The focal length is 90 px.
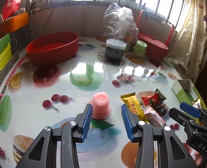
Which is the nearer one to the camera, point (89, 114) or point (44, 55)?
point (89, 114)

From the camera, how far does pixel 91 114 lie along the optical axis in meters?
0.11

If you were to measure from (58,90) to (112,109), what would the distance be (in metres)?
0.13

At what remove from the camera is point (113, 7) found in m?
0.27

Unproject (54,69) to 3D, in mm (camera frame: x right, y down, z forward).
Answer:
(-144, -41, 231)

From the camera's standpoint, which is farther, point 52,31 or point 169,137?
point 52,31

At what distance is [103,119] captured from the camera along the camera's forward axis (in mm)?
158

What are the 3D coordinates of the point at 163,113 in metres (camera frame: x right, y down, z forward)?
(0.151, 0.075, 0.178)

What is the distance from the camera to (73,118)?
0.15 metres

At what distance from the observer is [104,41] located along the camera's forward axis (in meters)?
0.42

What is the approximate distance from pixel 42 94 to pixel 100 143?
0.17 metres

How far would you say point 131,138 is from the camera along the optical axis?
65 millimetres

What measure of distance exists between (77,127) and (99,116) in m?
0.08

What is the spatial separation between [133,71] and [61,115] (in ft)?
0.79

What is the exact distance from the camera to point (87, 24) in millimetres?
415

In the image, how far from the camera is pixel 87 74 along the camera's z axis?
237mm

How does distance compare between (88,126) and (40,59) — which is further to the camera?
(40,59)
